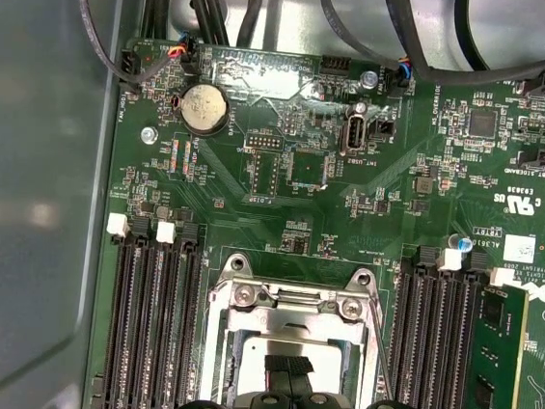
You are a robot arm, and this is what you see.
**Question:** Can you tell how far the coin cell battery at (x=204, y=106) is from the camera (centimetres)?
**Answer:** 16.4 cm.

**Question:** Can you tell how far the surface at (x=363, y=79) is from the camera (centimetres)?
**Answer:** 17.0 cm.

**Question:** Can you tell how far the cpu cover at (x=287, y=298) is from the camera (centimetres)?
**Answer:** 16.3 cm.

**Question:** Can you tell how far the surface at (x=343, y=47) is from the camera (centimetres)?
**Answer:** 18.3 cm.

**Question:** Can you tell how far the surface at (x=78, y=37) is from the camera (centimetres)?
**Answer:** 13.7 cm.

